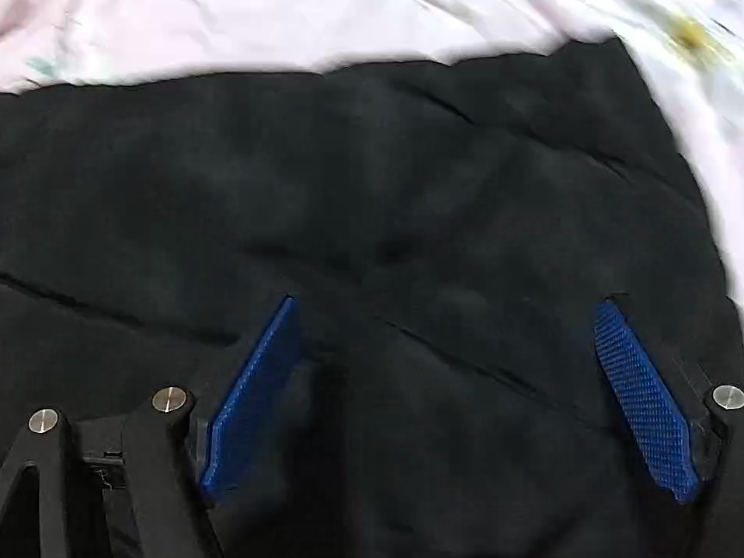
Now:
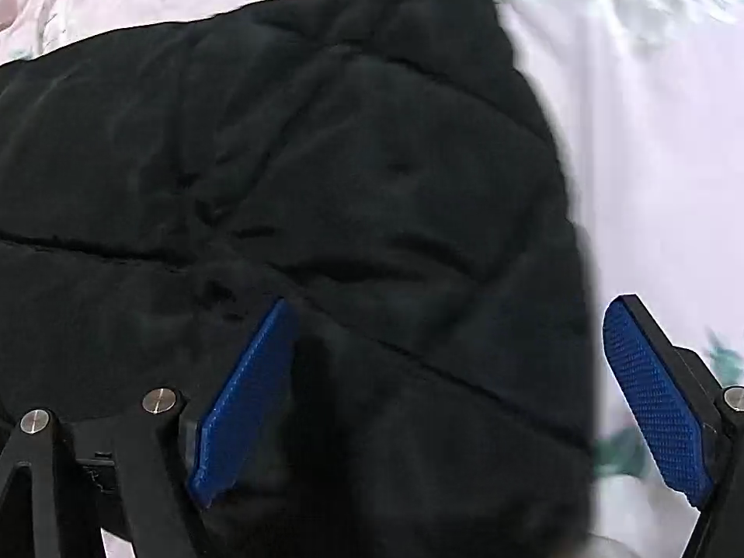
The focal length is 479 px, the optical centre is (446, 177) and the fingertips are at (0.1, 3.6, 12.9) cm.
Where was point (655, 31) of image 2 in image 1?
[743, 116]
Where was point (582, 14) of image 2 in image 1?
[676, 91]
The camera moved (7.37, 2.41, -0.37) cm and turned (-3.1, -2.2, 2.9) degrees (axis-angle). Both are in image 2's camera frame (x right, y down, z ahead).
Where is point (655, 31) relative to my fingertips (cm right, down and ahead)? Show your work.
In image 1: (743, 116)
Lens distortion: too large to triangulate
Depth ≈ 26.1 cm
Right of the camera ≈ 12.7 cm
Down from the camera ≈ -8.9 cm
Offset = (right, down, depth) - fingertips = (12.7, -8.9, 26.1) - (0.1, 3.6, 12.9) = (12.6, -12.5, 13.2) cm
If I closed now, would that point be between the fingertips? no
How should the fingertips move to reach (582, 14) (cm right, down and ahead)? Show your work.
In image 1: (676, 91)
Lens distortion: too large to triangulate
Depth ≈ 28.5 cm
Right of the camera ≈ 8.6 cm
Down from the camera ≈ -10.5 cm
Offset = (right, down, depth) - fingertips = (8.6, -10.5, 28.5) - (0.1, 3.6, 12.9) = (8.5, -14.1, 15.6) cm
If I closed now, would that point be between the fingertips? no
